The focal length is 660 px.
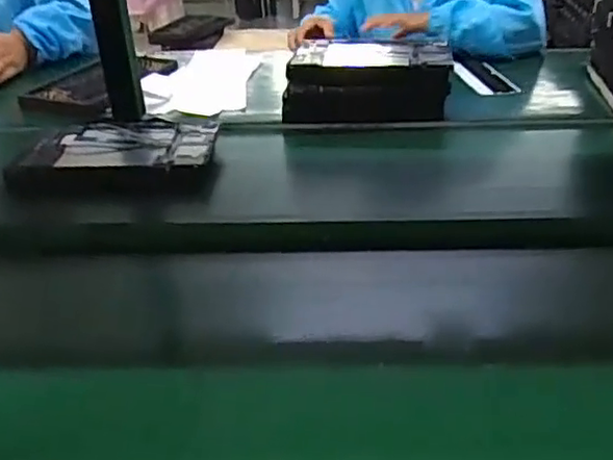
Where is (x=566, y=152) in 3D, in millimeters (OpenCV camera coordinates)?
(422, -126, 1044)

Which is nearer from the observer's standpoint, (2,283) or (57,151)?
(57,151)

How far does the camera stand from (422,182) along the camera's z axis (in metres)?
1.036

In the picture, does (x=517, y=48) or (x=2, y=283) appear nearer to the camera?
(x=2, y=283)

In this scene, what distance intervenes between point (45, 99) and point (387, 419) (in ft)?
2.757

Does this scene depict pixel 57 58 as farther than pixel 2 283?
Yes

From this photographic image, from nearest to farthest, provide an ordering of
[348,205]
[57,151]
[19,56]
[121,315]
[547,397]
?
[547,397] → [57,151] → [348,205] → [121,315] → [19,56]

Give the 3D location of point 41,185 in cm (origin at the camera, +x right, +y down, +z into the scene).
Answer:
(-39.2, -6.6, 99.3)

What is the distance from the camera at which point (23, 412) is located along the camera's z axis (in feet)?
1.759

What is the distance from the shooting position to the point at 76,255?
1088 mm

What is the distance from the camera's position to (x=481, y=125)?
39.12 inches

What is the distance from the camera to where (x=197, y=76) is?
118.5cm

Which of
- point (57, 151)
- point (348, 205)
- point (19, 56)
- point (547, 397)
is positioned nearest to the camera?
point (547, 397)

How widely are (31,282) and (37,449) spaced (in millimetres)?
599

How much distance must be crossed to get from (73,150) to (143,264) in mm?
284

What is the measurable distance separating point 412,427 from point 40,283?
75.5 centimetres

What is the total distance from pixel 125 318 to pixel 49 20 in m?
0.614

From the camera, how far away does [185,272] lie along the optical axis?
1.166 m

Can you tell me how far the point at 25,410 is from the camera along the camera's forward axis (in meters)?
0.538

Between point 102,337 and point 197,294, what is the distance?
17.2cm

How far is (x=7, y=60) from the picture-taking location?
1.235 metres

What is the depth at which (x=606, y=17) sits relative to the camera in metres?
1.022

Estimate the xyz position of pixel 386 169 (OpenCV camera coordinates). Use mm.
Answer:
(125, -95, 1019)
